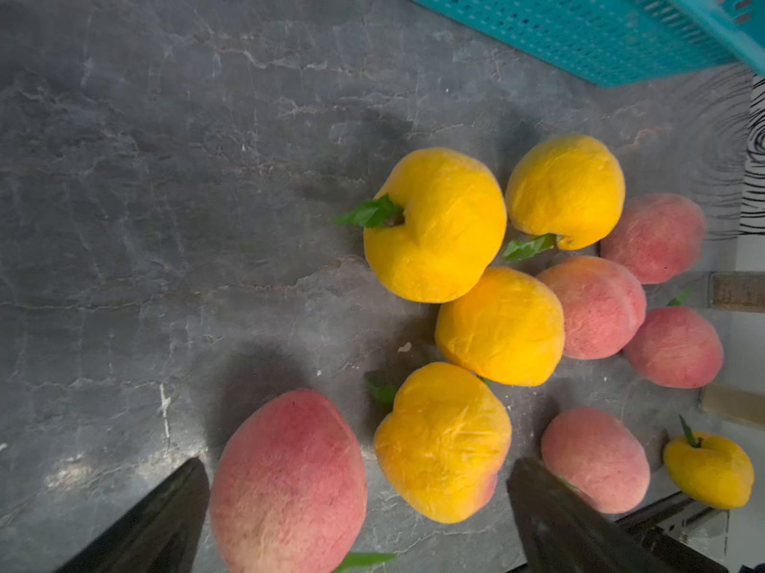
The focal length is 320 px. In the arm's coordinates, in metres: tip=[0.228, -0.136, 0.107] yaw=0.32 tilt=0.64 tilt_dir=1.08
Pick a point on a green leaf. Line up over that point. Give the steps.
Green leaf: at (374, 213)
Spot straight below the gripper: (294, 400)
Gap right in the image ≈ 0.046 m
Gap up in the image ≈ 0.085 m
Image right, in the arm's axes = (cos(yaw), sin(yaw)) = (cos(0.32), sin(0.32)) = (0.949, 0.315)
Image up, in the arm's axes = (-sin(yaw), cos(yaw)) = (-0.315, 0.949)
Move = gap right · image right + gap up · image up = 0.046 · (0.949, 0.315) + 0.085 · (-0.315, 0.949) = (0.017, 0.095) m
Target = tip + move = (0.228, -0.136) + (0.017, 0.095) = (0.245, -0.041) m
Length of the move = √(0.017² + 0.095²) = 0.097 m
Already lined up (within 0.02 m)? 0.097 ≥ 0.02, so no
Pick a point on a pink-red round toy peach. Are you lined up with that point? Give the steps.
Pink-red round toy peach: at (600, 293)
Spot straight below the gripper: (294, 400)
Gap right in the image ≈ 0.212 m
Gap up in the image ≈ 0.041 m
Image right, in the arm's axes = (cos(yaw), sin(yaw)) = (cos(0.32), sin(0.32)) = (0.949, 0.315)
Image up, in the arm's axes = (-sin(yaw), cos(yaw)) = (-0.315, 0.949)
Move = gap right · image right + gap up · image up = 0.212 · (0.949, 0.315) + 0.041 · (-0.315, 0.949) = (0.188, 0.106) m
Target = tip + move = (0.228, -0.136) + (0.188, 0.106) = (0.416, -0.030) m
Length of the move = √(0.188² + 0.106²) = 0.216 m
Lined up (within 0.02 m)? 0.216 ≥ 0.02, so no
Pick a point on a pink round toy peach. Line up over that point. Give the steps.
Pink round toy peach: at (591, 450)
Spot straight below the gripper: (294, 400)
Gap right in the image ≈ 0.221 m
Gap up in the image ≈ -0.069 m
Image right, in the arm's axes = (cos(yaw), sin(yaw)) = (cos(0.32), sin(0.32)) = (0.949, 0.315)
Image up, in the arm's axes = (-sin(yaw), cos(yaw)) = (-0.315, 0.949)
Move = gap right · image right + gap up · image up = 0.221 · (0.949, 0.315) + (-0.069) · (-0.315, 0.949) = (0.231, 0.004) m
Target = tip + move = (0.228, -0.136) + (0.231, 0.004) = (0.459, -0.132) m
Length of the move = √(0.231² + 0.004²) = 0.231 m
Already lined up (within 0.02 m)? 0.231 ≥ 0.02, so no
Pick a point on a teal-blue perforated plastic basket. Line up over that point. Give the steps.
Teal-blue perforated plastic basket: at (619, 42)
Spot straight below the gripper: (294, 400)
Gap right in the image ≈ 0.242 m
Gap up in the image ≈ 0.214 m
Image right, in the arm's axes = (cos(yaw), sin(yaw)) = (cos(0.32), sin(0.32)) = (0.949, 0.315)
Image up, in the arm's axes = (-sin(yaw), cos(yaw)) = (-0.315, 0.949)
Move = gap right · image right + gap up · image up = 0.242 · (0.949, 0.315) + 0.214 · (-0.315, 0.949) = (0.162, 0.279) m
Target = tip + move = (0.228, -0.136) + (0.162, 0.279) = (0.390, 0.143) m
Length of the move = √(0.162² + 0.279²) = 0.323 m
Already lined up (within 0.02 m)? 0.323 ≥ 0.02, so no
